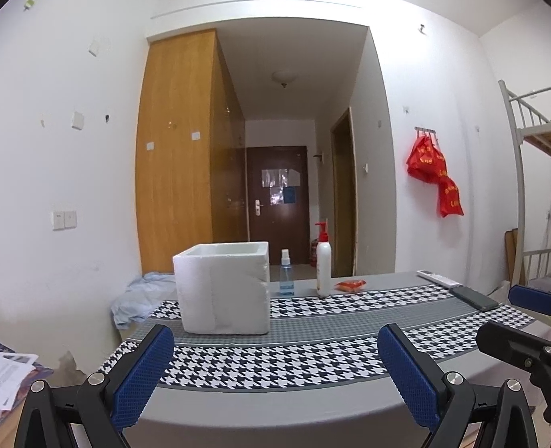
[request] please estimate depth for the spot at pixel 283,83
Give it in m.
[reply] 2.7 m
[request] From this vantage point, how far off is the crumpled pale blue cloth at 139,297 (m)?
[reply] 1.3 m
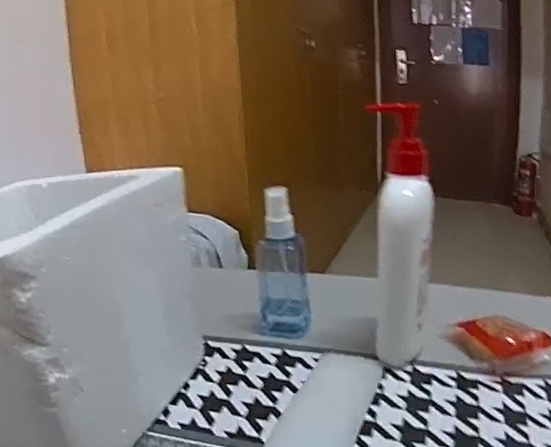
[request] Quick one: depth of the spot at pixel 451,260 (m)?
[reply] 2.6 m
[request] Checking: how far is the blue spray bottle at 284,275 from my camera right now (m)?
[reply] 0.4 m
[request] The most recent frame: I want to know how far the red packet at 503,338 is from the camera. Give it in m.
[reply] 0.4 m
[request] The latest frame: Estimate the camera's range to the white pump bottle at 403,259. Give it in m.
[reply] 0.4 m
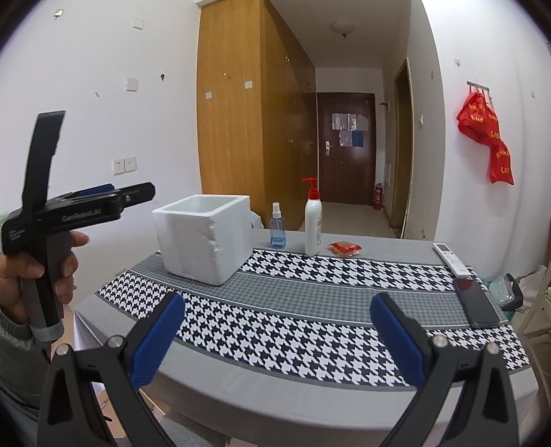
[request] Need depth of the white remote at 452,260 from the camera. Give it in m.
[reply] 0.5 m
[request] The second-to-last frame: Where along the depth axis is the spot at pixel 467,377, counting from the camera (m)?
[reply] 0.4 m
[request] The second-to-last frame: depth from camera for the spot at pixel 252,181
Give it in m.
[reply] 1.5 m
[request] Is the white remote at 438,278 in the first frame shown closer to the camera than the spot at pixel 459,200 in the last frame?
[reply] Yes
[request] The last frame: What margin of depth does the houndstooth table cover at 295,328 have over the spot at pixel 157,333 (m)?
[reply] 0.3 m
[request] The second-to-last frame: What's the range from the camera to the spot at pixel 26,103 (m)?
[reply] 1.4 m
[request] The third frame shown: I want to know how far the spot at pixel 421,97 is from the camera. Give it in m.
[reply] 1.4 m
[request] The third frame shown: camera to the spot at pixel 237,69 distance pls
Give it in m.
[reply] 1.4 m
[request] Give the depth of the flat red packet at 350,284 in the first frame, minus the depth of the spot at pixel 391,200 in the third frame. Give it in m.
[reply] -2.2 m
